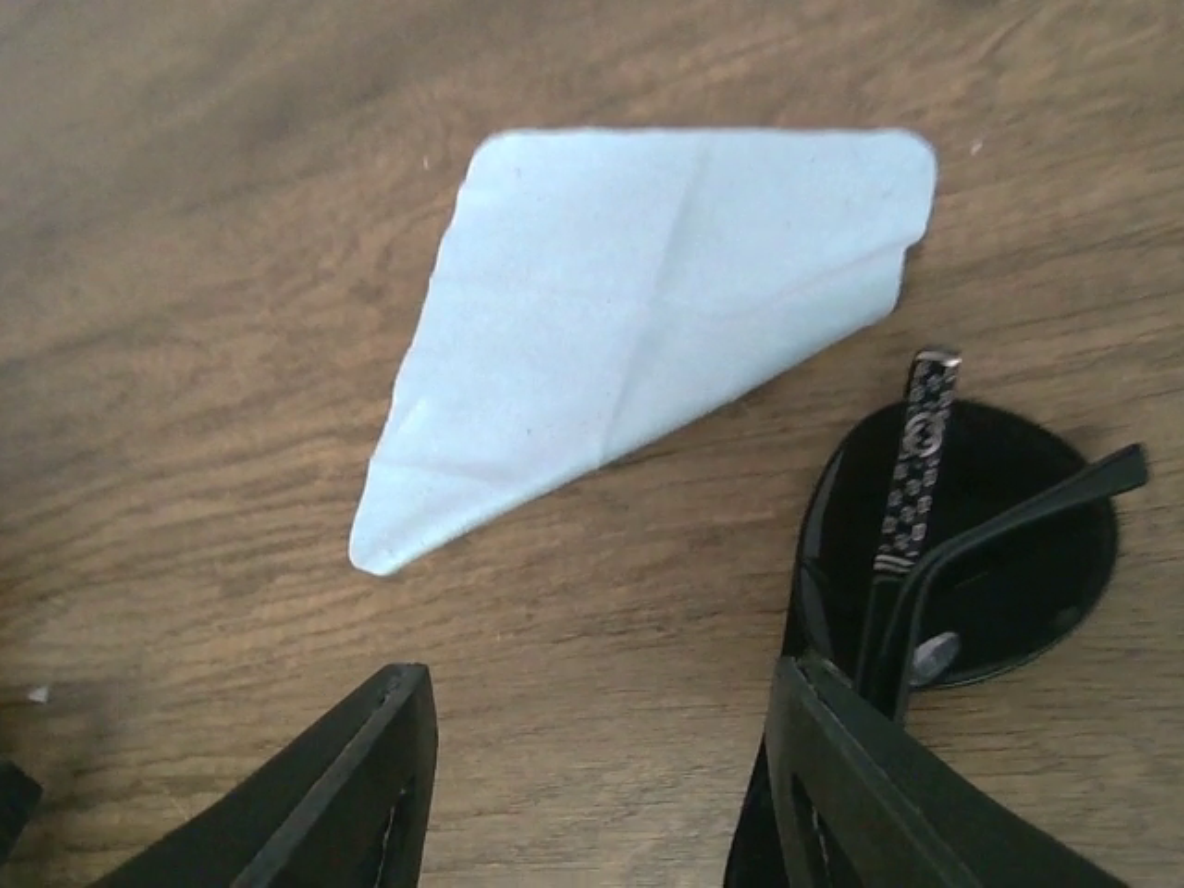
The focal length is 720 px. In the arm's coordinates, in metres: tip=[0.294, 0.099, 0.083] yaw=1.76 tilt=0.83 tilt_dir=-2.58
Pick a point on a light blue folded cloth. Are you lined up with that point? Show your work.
Light blue folded cloth: at (629, 315)
Going straight down, the gripper lands at: (718, 695)
Offset right in the image ≈ -0.018 m
Offset up in the image ≈ 0.095 m
Image right, in the arm's axes = (cos(yaw), sin(yaw)) = (cos(1.76), sin(1.76)) = (-0.188, 0.982)
Image up, in the arm's axes = (-sin(yaw), cos(yaw)) = (-0.982, -0.188)
Move = offset right * image right + offset up * image up = -0.018 * (-0.188, 0.982) + 0.095 * (-0.982, -0.188) = (-0.090, -0.036) m
Goal = tip + move = (0.294, 0.099) + (-0.090, -0.036) = (0.204, 0.063) m
Distance to move = sqrt((-0.090)^2 + (-0.036)^2) = 0.097 m
Lined up (within 0.02 m)? 0.097 >= 0.02, so no
